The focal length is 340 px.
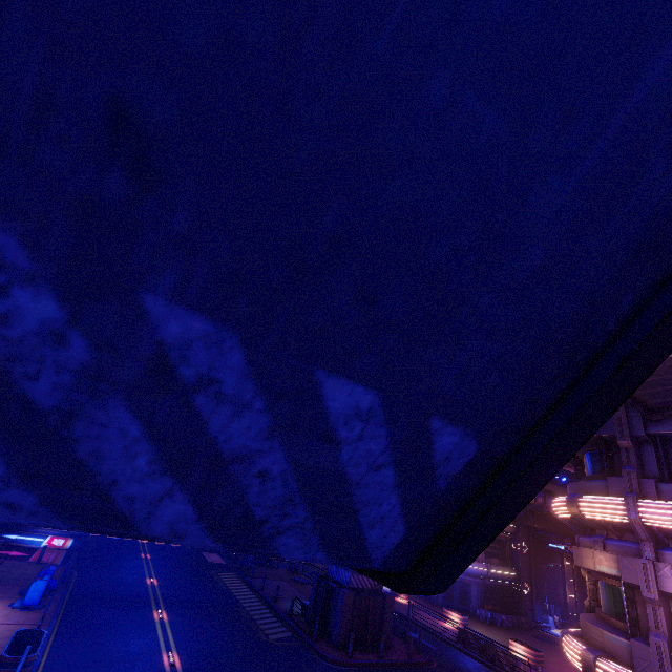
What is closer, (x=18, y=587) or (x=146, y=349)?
(x=146, y=349)

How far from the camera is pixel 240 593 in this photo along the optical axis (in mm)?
25625

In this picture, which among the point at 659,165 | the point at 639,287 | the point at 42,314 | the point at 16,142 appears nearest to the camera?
the point at 16,142

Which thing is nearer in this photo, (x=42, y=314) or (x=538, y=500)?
(x=42, y=314)

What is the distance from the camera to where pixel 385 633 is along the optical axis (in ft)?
68.9

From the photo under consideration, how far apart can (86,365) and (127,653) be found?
21.4m

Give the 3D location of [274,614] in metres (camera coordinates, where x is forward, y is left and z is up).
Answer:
(22.89, 4.18, -18.99)

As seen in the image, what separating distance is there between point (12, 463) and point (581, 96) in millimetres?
1511

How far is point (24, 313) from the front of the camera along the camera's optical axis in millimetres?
652

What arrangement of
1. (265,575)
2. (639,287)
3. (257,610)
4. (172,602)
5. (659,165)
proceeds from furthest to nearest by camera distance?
(265,575) > (257,610) > (172,602) > (639,287) > (659,165)

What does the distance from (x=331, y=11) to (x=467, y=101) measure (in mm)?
302

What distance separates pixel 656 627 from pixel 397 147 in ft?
52.9

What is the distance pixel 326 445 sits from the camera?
0.98 meters

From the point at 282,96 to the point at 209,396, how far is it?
2.14 feet

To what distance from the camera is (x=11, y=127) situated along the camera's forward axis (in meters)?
0.54

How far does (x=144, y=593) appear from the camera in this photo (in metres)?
21.6

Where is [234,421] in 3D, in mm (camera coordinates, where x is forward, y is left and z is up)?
(869, 262, -221)

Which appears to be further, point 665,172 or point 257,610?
point 257,610

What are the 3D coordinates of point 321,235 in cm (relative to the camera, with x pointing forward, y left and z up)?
(72, 3, 21)

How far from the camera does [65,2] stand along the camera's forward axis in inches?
19.4

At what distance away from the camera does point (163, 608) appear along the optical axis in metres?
20.0

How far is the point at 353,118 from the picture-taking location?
639mm

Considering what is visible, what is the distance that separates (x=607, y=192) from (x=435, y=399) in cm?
68
